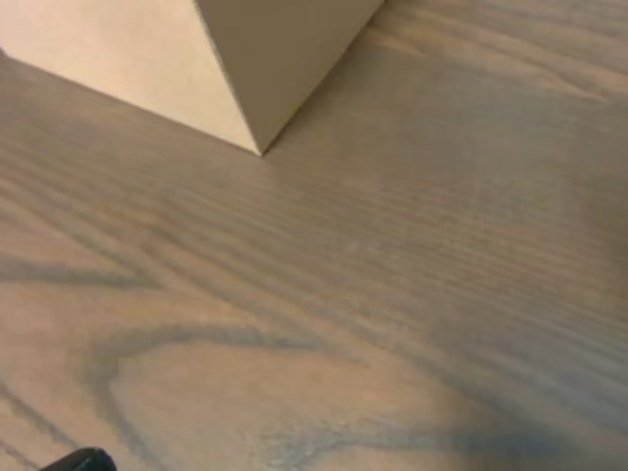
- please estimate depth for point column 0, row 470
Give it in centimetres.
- 26.5 cm from the camera.
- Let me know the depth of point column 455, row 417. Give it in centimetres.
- I'd say 23.5 cm.
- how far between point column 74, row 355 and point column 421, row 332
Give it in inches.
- Roughly 6.0 in.
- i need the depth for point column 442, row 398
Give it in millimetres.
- 240 mm or so.
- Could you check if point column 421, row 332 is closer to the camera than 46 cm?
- Yes.
